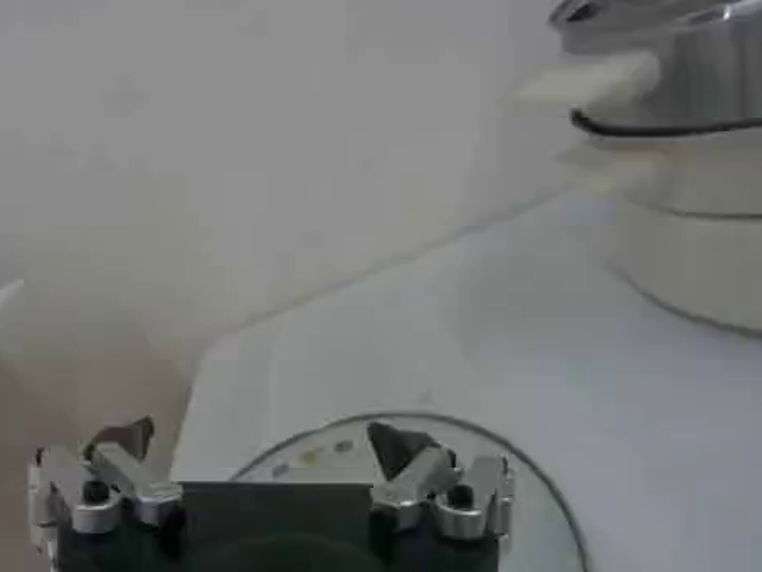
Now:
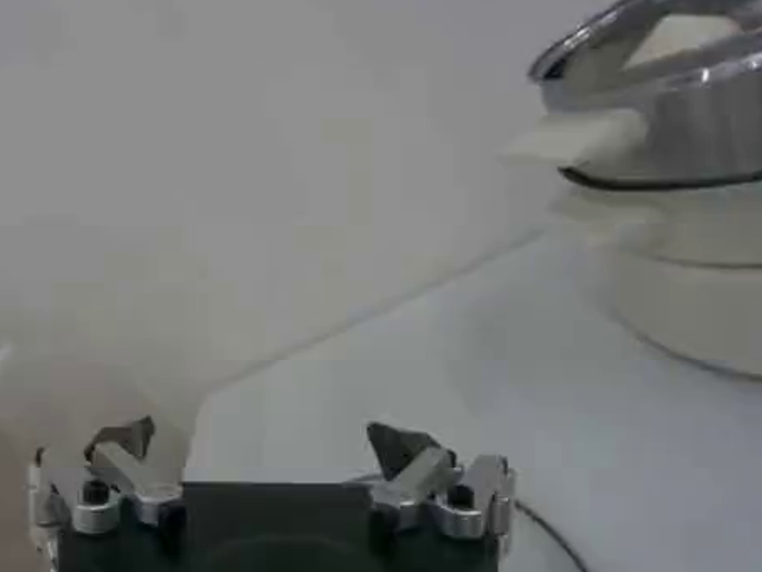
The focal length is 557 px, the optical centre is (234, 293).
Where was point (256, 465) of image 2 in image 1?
[255, 405]
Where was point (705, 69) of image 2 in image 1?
[728, 6]
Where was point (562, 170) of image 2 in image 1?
[573, 117]
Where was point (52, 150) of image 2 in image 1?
[67, 88]
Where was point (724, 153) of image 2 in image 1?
[738, 97]
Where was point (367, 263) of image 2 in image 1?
[376, 216]
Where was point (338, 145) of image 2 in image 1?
[354, 94]
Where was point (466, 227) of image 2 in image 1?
[479, 184]
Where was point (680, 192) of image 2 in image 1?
[690, 138]
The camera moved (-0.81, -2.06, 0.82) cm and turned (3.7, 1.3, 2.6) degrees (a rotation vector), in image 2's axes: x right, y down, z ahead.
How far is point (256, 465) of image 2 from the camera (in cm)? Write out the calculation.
In image 1: (255, 405)
Lens distortion: small
Without the rotation = (255, 405) rotated by (-3.7, -1.3, -2.6) degrees = (249, 442)
Shift in y = 442 - 465 = -23 px
Pixels from centre = 442 - 293 = 149 px
Depth = (focal length * move down - pixels from centre * move ahead) / shift = (557 * (-2.06) - 149 * 0.82) / (-23) = (-1147.42 - 122.18) / (-23) = -1269.6 / (-23) = 55.2 cm
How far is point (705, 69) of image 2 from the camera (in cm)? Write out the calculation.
In image 1: (728, 6)
Lens distortion: small
Without the rotation = (728, 6) rotated by (-3.7, -1.3, -2.6) degrees = (679, 35)
Shift in y = 35 - 69 = -34 px
Pixels from centre = 35 - 293 = -258 px
Depth = (focal length * move down - pixels from centre * move ahead) / shift = (557 * (-2.06) - (-258) * 0.82) / (-34) = (-1147.42 - (-211.56)) / (-34) = -935.86 / (-34) = 27.5 cm
